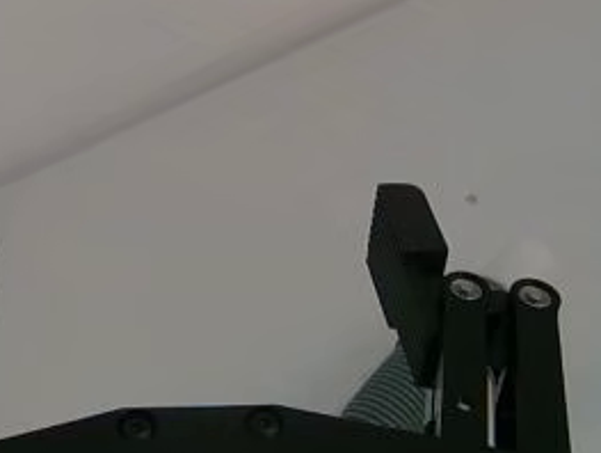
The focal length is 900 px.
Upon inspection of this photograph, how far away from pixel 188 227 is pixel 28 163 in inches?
3.72

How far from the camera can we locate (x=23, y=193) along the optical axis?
1.197 feet

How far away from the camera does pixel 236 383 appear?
0.28 m

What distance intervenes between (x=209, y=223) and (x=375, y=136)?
0.09m

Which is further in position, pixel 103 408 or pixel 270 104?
pixel 270 104

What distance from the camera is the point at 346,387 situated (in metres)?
0.28

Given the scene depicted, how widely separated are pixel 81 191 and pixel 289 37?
0.16 metres

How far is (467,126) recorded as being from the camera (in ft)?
1.28

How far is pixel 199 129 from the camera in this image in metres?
0.39

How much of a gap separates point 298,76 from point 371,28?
0.06 metres

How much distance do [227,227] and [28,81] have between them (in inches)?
4.52

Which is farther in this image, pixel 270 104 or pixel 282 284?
pixel 270 104

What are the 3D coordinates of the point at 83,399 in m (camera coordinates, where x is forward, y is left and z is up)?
(0.281, 0.068, -0.054)

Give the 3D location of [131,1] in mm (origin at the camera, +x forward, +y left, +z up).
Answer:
(395, 76, 102)

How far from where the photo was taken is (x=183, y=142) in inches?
15.16

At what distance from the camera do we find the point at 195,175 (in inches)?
14.46

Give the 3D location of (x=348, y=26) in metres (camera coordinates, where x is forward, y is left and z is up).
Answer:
(0.468, -0.025, 0.104)

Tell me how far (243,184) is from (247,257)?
4.4 centimetres

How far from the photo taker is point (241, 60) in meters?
0.45

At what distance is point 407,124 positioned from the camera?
1.284 ft
